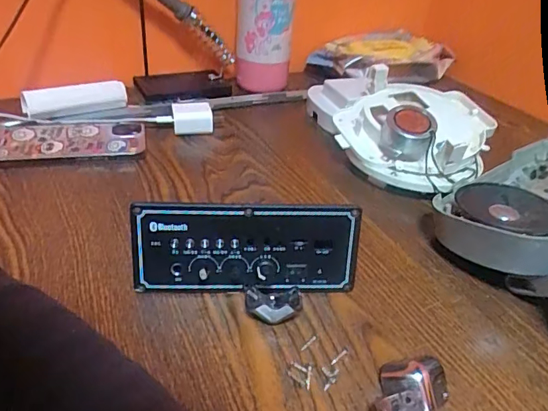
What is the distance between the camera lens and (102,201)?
0.419 metres

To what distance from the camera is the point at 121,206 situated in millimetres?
411

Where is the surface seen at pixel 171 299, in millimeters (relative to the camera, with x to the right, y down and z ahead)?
(-71, 65, 321)

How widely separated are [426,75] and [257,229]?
0.415 meters

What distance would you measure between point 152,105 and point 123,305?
286 millimetres

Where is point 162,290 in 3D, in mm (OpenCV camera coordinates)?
(-77, 59, 321)

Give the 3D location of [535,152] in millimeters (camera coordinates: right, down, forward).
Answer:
(265, -53, 473)

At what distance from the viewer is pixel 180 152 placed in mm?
491

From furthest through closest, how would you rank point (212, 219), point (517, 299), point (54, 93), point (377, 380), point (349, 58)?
point (349, 58) → point (54, 93) → point (517, 299) → point (212, 219) → point (377, 380)

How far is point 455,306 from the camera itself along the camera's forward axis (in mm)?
326

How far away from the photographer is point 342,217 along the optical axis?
1.009 ft

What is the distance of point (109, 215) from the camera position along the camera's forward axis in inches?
15.66

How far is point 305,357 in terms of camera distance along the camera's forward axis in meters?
0.286

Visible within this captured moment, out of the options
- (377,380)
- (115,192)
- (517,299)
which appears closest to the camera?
(377,380)

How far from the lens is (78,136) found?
19.03 inches

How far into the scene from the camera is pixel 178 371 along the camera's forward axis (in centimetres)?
27.4

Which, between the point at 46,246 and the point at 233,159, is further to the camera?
the point at 233,159

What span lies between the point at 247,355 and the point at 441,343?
12.5 cm

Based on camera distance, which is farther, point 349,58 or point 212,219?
point 349,58

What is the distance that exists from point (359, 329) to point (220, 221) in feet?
0.375

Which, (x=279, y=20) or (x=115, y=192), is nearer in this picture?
(x=115, y=192)

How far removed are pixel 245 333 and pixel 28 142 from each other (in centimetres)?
31.8

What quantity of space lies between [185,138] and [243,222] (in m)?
0.226
